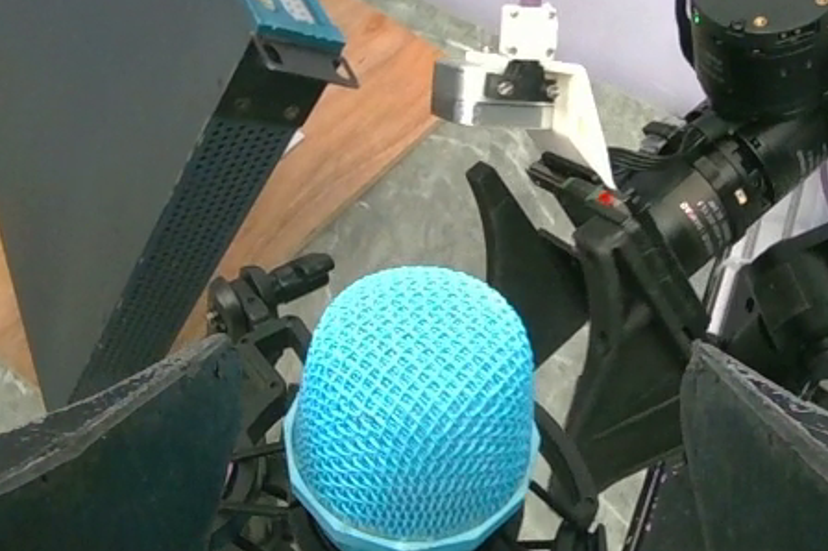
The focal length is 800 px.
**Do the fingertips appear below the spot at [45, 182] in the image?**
Yes

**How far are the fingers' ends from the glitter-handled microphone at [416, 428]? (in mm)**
About 21 millimeters

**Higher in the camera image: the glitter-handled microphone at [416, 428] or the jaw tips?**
The jaw tips

